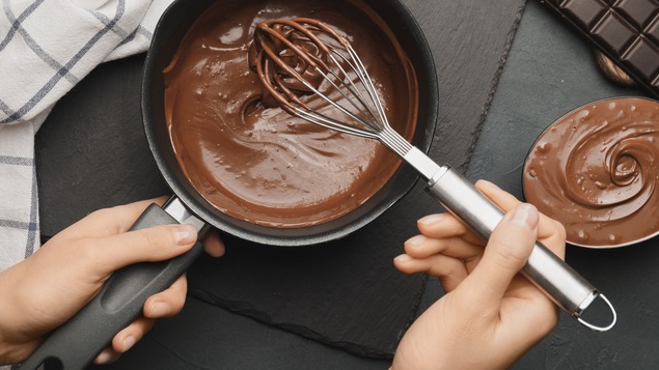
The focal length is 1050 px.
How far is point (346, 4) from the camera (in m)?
0.659
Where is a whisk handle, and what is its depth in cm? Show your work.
Pixel: (541, 255)
Edge pixels: (435, 176), (611, 325)
Size in pixels = √((611 - 435)² + (325 - 176)²) = 231 px
Physical size ≈ 12.3 cm
Distance = focal length · physical size / size in pixels = 1050 · 12.3 / 231 = 55.9 cm
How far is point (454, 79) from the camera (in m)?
0.688
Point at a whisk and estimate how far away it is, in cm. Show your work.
Pixel: (363, 114)
Edge pixels: (257, 24), (612, 325)
Size in pixels = √((612 - 257)² + (325 - 24)²) = 465 px
Physical size ≈ 28.0 cm
Distance = focal length · physical size / size in pixels = 1050 · 28.0 / 465 = 63.2 cm
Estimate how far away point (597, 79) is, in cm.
69.8
